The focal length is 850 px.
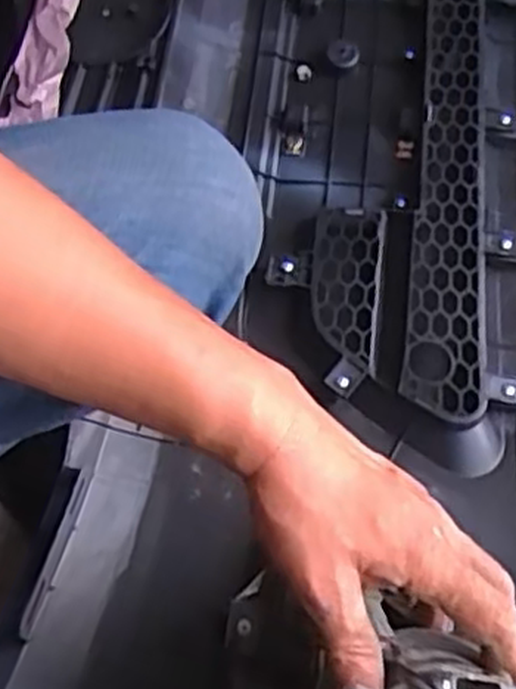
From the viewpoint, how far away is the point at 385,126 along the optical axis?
0.869m

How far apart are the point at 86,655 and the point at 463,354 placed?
379 mm

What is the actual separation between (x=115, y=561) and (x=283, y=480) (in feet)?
0.895

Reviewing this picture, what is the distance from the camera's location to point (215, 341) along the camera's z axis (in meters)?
0.427

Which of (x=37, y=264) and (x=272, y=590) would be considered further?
(x=272, y=590)

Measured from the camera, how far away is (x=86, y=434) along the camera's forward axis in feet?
2.201

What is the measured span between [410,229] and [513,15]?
306 millimetres

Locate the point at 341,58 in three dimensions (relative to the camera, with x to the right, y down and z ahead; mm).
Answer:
(90, -308, 893)

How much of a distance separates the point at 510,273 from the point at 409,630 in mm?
416

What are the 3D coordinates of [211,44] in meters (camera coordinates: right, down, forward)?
(-0.050, -0.323, 0.887)

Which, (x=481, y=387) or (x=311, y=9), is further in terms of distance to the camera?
(x=311, y=9)

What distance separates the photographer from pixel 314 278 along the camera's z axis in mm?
768

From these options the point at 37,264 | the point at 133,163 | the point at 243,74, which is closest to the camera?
the point at 37,264

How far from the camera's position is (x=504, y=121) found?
823 mm

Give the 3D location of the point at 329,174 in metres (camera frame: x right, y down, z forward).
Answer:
(0.072, -0.171, 0.844)

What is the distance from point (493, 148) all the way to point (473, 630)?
1.852 feet

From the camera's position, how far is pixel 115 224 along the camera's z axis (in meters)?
0.466

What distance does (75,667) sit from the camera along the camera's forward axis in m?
0.589

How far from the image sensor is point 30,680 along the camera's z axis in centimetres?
56.7

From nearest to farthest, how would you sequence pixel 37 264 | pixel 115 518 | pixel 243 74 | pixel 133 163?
pixel 37 264 < pixel 133 163 < pixel 115 518 < pixel 243 74

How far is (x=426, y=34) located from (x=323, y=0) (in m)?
0.132

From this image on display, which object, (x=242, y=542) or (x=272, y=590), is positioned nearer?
(x=272, y=590)

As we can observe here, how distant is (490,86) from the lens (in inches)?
33.73
